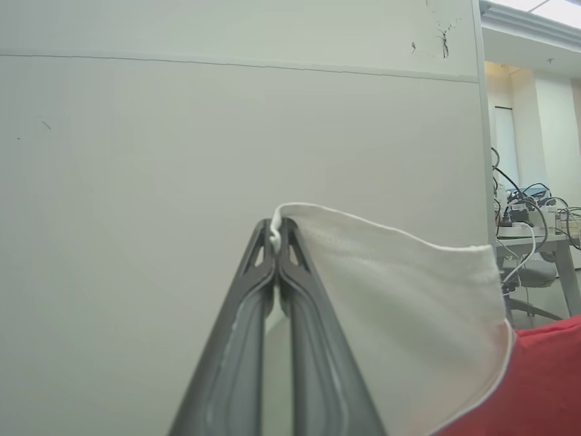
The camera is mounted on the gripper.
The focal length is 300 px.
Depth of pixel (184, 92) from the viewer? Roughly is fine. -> 22 in
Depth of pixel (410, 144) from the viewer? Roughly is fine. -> 28 in
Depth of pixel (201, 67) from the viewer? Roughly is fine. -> 22 in
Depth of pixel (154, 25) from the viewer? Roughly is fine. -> 21 in
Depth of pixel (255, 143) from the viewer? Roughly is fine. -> 23 in
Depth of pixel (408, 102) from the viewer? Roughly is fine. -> 27 in
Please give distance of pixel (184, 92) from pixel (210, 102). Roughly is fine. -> 2 in
